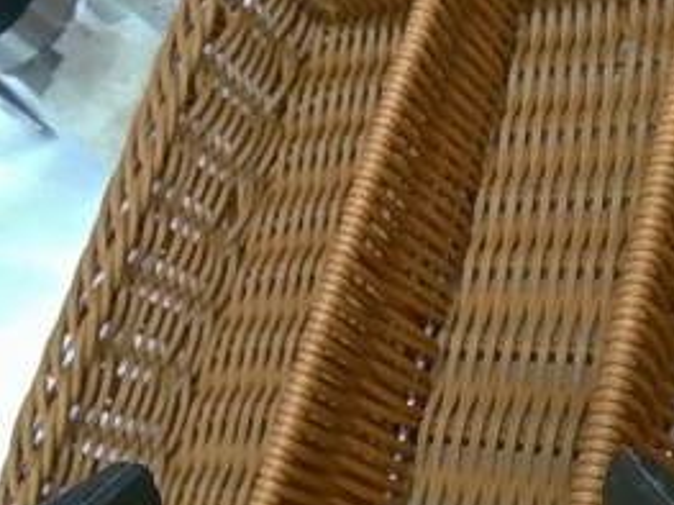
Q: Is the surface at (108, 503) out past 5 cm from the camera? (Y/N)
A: Y
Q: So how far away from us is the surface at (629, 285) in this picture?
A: 21.9 cm
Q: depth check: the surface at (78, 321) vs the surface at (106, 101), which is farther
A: The surface at (106, 101)
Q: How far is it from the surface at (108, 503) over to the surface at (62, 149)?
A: 38.7 cm
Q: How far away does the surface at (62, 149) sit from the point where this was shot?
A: 49.2 cm
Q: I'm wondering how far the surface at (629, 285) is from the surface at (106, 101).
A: 25.0 cm
